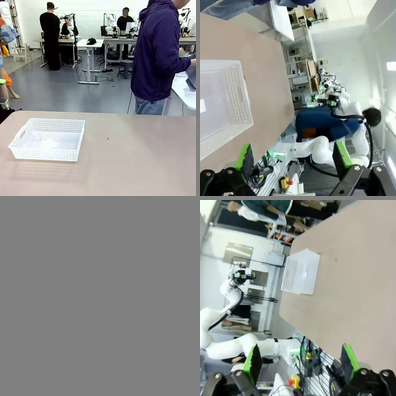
Q: How far apart are the spot at (368, 25) and the spot at (258, 96) in real space, point to point? [m] Digits only.
A: 3.98
Q: From the camera, how far is the spot at (258, 96)? [m] Digits only.
A: 0.65
Q: Can you tell how far the spot at (368, 25) is from the camera? [m] Digits only.
A: 3.38
